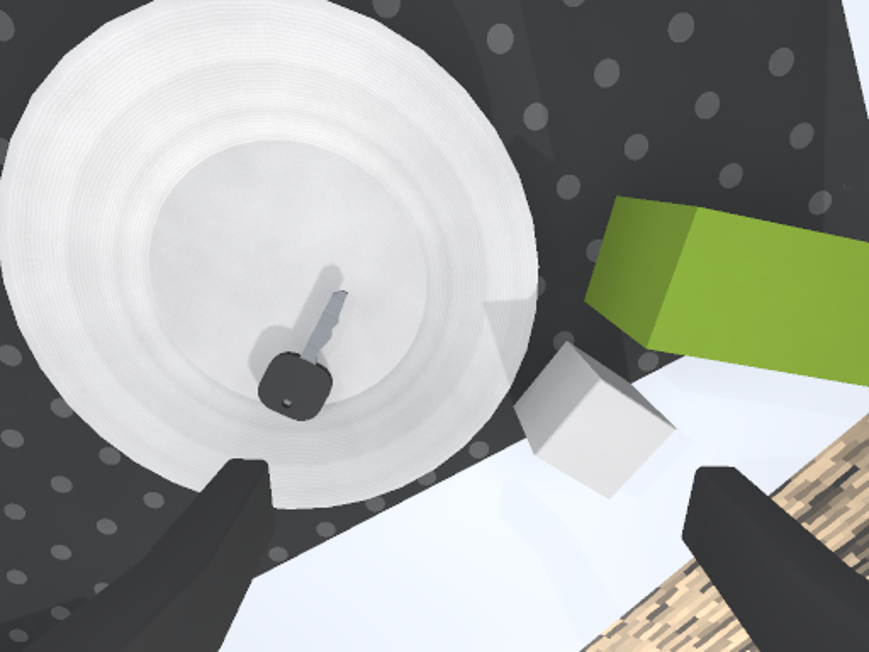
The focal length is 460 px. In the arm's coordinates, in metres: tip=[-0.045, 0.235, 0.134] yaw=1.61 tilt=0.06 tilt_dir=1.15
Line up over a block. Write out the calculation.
Block: pixel (589, 421)
Where the gripper would land: (447, 345)
Error right in the picture ≈ 0.049 m
Error up in the picture ≈ -0.018 m
Picture right, in the arm's axes = (cos(yaw), sin(yaw)) = (cos(1.61), sin(1.61)) = (-0.039, 0.999)
Picture up, in the arm's axes = (-sin(yaw), cos(yaw)) = (-0.999, -0.039)
Move = error right × picture right + error up × picture up = 0.049 × (-0.039, 0.999) + (-0.018) × (-0.999, -0.039) = (0.016, 0.050) m
New position = tip + move = (-0.045, 0.235) + (0.016, 0.050) = (-0.029, 0.285) m
Distance to move = √(0.016² + 0.050²) = 0.052 m
Lined up to begin with (within 0.02 m)? 0.052 ≥ 0.02, so no
